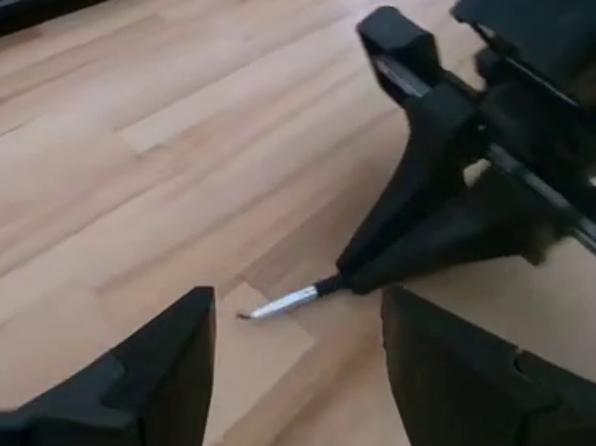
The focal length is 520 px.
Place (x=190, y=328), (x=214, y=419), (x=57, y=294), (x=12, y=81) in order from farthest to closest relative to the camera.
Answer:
1. (x=12, y=81)
2. (x=57, y=294)
3. (x=214, y=419)
4. (x=190, y=328)

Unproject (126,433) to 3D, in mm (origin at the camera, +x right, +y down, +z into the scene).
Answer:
(-18, 22, 53)

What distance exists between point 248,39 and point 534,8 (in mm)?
237

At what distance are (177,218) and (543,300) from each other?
174mm

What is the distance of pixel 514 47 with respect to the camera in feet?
0.568

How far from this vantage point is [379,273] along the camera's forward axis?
22.7cm

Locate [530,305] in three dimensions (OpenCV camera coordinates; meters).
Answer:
(0.104, 0.037, 0.244)

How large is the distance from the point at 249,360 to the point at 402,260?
0.076 meters

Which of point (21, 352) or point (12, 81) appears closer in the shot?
point (21, 352)

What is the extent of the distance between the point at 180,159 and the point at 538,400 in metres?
0.238

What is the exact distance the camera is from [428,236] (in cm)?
22.2

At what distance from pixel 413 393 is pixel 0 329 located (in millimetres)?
173

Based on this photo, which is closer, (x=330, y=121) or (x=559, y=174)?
(x=559, y=174)

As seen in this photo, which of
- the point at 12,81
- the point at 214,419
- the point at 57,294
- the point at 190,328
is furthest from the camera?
the point at 12,81

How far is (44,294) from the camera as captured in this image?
0.209 m

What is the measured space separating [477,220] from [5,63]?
29.2 cm

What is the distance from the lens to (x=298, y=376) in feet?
0.666

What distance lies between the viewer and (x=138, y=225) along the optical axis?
241mm

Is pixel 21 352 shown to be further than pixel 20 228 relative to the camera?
No

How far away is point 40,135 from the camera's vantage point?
27.3 centimetres

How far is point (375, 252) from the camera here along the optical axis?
9.02 inches

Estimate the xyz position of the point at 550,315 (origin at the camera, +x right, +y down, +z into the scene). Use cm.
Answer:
(11.2, 4.1, 24.2)

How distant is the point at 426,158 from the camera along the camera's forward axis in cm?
21.2
